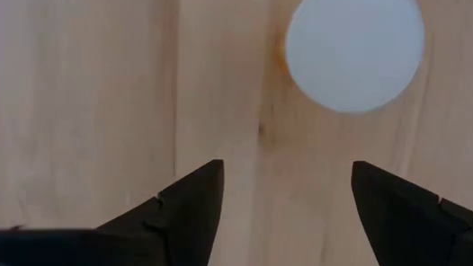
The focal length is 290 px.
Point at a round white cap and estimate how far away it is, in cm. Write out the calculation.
Pixel: (355, 40)
Edge pixels: (299, 5), (413, 76)
Span in pixels = sqrt((413 - 299)^2 + (76 - 5)^2) = 134 px
Physical span: about 4.7 cm
Distance = focal length * physical span / span in pixels = 290 * 4.7 / 134 = 10.2 cm
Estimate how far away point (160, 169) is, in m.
0.17
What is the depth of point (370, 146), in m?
0.18
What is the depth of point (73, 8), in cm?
14.7
